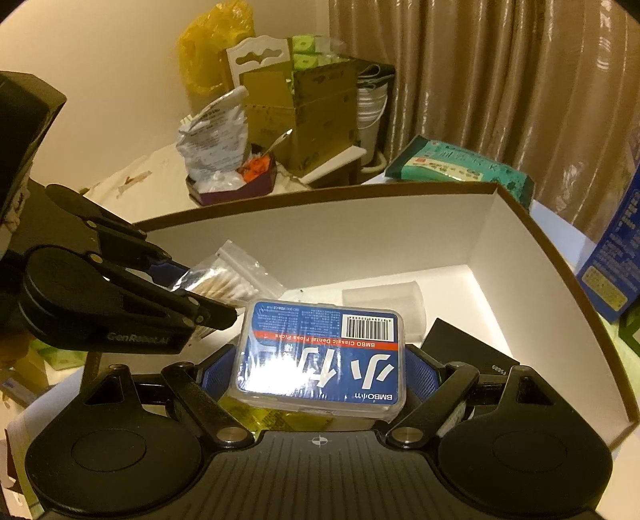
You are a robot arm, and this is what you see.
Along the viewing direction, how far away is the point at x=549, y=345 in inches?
7.7

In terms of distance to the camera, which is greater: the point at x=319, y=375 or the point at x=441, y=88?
point at x=441, y=88

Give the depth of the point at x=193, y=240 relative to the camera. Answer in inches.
9.9

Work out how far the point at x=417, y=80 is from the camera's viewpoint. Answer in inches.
46.8

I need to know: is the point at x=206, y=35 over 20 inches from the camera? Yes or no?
yes

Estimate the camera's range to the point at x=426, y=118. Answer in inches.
49.2

